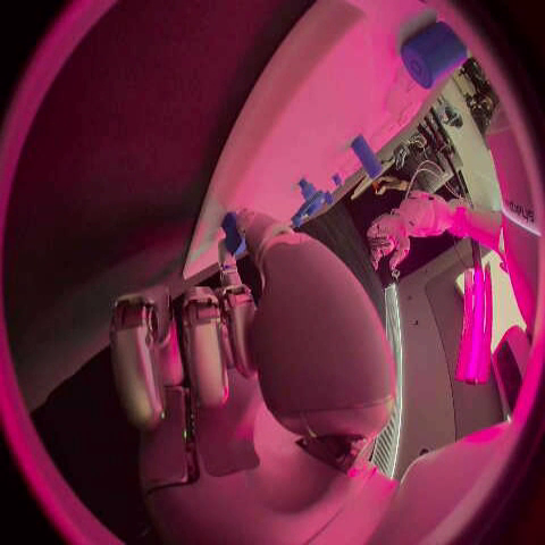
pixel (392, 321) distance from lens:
174.3 centimetres.
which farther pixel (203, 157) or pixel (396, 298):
Pixel (396, 298).
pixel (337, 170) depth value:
22.6 centimetres.
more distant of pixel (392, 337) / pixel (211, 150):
Pixel (392, 337).
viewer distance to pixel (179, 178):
7.0 centimetres.
